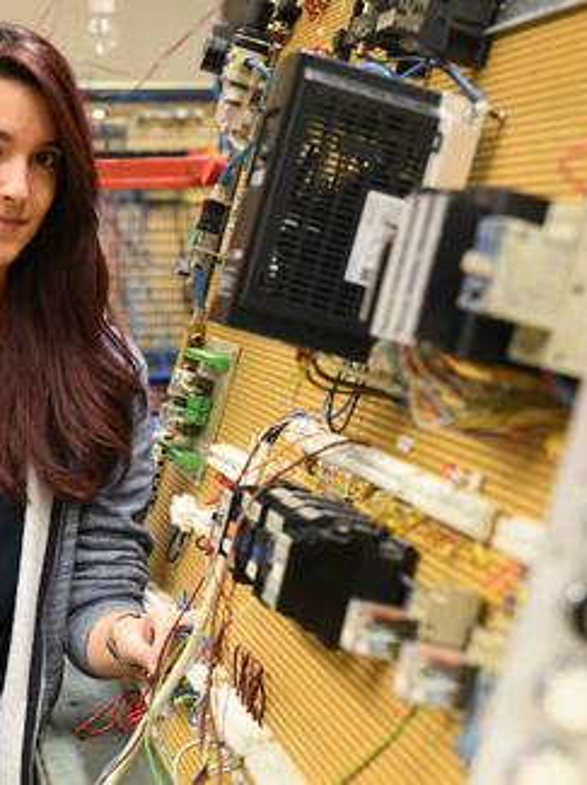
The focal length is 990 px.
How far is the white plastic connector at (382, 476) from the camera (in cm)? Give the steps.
Opposite edges: (285, 429), (494, 528)
Actual size: about 22.9 cm
Apparent size = sqrt((494 - 285)^2 + (528 - 429)^2) = 231 px
Distance = focal length * actual size / apparent size = 990 * 22.9 / 231 = 98.1 cm
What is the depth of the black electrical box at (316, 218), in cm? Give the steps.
Opposite edges: (368, 70), (283, 342)
Actual size: about 29.4 cm
Apparent size = sqrt((368 - 283)^2 + (342 - 70)^2) = 285 px
Distance = focal length * actual size / apparent size = 990 * 29.4 / 285 = 102.1 cm
